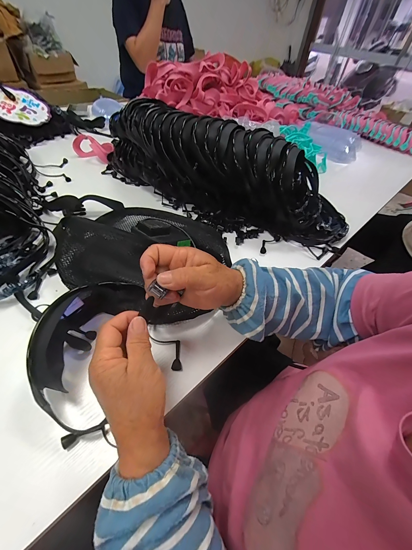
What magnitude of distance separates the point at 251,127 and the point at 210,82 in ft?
0.889

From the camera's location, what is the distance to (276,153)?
0.426 meters

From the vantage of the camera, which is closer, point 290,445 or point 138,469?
point 138,469

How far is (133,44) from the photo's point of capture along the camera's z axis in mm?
985

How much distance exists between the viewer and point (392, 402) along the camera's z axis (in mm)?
184

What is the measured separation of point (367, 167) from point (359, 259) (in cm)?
88.5

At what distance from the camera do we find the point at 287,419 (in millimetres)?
252

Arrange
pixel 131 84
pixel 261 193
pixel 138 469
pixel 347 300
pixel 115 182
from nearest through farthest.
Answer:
pixel 138 469, pixel 347 300, pixel 261 193, pixel 115 182, pixel 131 84

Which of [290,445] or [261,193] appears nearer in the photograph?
[290,445]

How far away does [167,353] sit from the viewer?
0.964ft

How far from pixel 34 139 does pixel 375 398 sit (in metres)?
0.937

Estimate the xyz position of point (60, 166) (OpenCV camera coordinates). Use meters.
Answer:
(-0.379, -0.282, 0.599)

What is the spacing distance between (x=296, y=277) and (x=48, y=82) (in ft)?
7.366

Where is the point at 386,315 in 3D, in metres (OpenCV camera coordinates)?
(0.193, 0.044, 0.246)

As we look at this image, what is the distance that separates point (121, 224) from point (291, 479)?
44.0 centimetres

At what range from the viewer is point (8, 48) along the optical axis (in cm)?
143.1

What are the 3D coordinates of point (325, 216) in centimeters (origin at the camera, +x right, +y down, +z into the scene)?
(26.8, -13.2, 51.6)

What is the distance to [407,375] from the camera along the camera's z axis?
0.186 metres

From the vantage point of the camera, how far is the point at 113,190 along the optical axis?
0.566 metres

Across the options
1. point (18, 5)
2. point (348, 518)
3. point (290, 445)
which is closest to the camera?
point (348, 518)

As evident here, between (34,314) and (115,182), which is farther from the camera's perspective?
(115,182)

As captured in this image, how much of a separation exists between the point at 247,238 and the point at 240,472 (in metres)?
0.369

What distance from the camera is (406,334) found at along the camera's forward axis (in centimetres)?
21.0
